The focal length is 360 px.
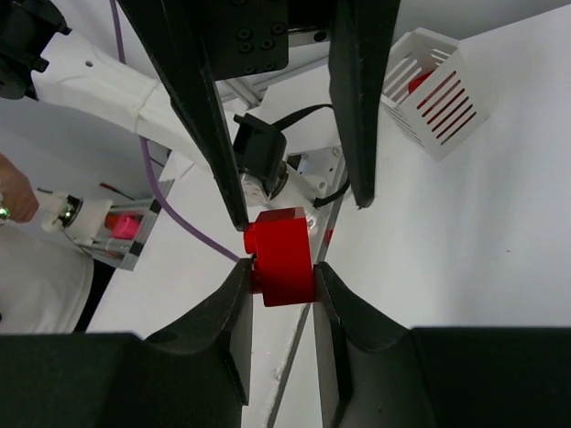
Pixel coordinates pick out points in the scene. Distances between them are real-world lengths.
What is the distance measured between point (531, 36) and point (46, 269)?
1058mm

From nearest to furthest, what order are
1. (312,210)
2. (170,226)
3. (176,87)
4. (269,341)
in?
(176,87) → (269,341) → (312,210) → (170,226)

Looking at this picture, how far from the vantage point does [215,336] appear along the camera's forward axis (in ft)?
0.241

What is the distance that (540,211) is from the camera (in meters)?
0.322

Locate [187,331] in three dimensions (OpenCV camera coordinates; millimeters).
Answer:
(-21, 26, 78)

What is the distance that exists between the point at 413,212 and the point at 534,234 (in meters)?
0.123

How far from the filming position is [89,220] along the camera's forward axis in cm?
99.4

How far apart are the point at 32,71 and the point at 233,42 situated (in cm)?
27.3

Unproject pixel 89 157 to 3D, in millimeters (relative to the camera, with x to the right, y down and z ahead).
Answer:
(-975, -282, 1798)

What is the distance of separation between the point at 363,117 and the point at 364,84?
12mm

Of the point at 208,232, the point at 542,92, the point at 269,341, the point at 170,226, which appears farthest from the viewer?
the point at 170,226

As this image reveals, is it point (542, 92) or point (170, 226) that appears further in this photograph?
point (170, 226)

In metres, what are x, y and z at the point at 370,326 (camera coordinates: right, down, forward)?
(0.019, 0.025, 0.079)

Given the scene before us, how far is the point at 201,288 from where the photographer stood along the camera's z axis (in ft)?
1.982

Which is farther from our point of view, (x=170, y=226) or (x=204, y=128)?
(x=170, y=226)

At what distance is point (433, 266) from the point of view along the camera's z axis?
367mm

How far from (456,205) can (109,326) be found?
0.717 metres

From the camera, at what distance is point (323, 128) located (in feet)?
1.921

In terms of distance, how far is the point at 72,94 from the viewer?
35.2cm

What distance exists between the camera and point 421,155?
442 mm

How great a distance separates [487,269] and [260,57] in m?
0.285

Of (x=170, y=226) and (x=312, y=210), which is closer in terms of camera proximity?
(x=312, y=210)

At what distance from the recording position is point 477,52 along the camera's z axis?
0.456 meters
